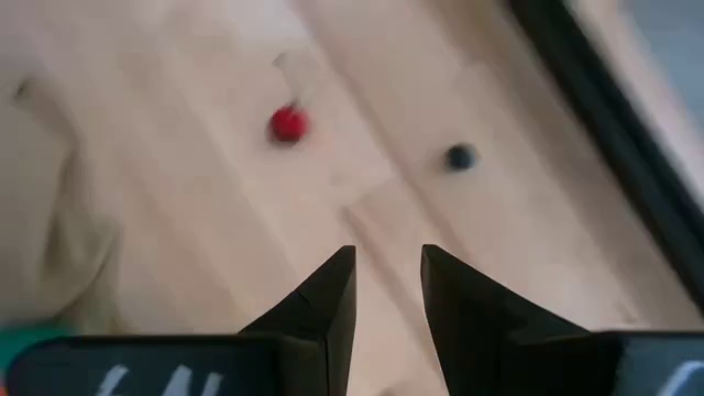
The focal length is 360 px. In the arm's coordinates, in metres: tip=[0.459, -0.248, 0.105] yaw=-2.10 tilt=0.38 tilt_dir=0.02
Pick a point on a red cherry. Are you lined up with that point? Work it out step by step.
Red cherry: pixel (287, 121)
Going straight down, the gripper lands at: (412, 224)
Gap right in the picture ≈ -0.073 m
Gap up in the picture ≈ 0.060 m
Picture right, in the arm's axes = (cos(yaw), sin(yaw)) = (cos(-2.10), sin(-2.10)) = (-0.505, -0.863)
Picture up, in the arm's axes = (-sin(yaw), cos(yaw)) = (0.863, -0.505)
Move = gap right * picture right + gap up * picture up = -0.073 * (-0.505, -0.863) + 0.060 * (0.863, -0.505) = (0.089, 0.033) m
Target = tip + move = (0.459, -0.248) + (0.089, 0.033) = (0.548, -0.215) m
Length of the move = sqrt(0.089^2 + 0.033^2) = 0.095 m
Lined up (within 0.02 m)? 0.095 >= 0.02, so no
